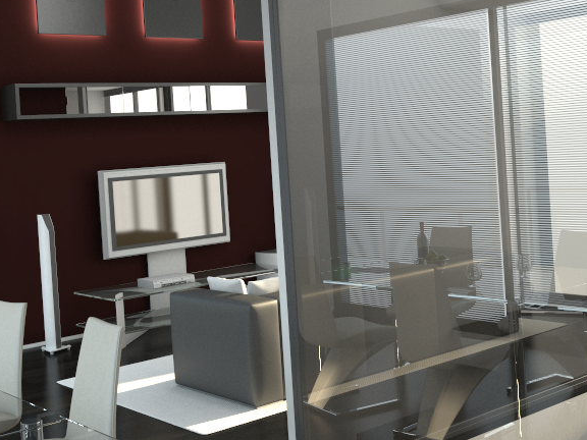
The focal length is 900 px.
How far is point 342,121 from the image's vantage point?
3.77 metres

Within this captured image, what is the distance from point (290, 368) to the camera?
4184 mm

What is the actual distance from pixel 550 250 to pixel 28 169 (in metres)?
5.74

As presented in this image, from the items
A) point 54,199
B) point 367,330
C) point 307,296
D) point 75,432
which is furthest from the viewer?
point 54,199

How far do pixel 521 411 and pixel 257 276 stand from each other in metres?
6.31

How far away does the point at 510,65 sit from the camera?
3.13 meters

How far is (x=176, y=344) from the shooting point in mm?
6204

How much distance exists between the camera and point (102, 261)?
8345mm

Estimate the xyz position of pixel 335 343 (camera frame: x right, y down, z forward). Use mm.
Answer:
(180, 530, 3945)

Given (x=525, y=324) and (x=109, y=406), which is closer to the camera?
(x=525, y=324)

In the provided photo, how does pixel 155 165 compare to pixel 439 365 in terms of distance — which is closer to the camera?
pixel 439 365

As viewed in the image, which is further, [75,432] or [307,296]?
[307,296]

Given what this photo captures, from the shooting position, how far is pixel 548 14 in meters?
2.99

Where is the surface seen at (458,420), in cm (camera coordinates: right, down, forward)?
(61, 75, 348)

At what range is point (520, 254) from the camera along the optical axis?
319cm

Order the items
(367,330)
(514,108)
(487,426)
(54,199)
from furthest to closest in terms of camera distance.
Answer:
(54,199)
(367,330)
(487,426)
(514,108)

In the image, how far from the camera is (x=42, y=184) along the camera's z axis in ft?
26.0

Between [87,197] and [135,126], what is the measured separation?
0.84 metres

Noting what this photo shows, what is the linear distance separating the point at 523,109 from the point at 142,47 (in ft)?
19.8

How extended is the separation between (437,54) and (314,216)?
964mm

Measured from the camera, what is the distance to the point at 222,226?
9.00 metres

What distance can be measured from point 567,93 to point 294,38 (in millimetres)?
1373

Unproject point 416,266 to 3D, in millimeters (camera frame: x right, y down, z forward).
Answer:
(475, 178, 3552)
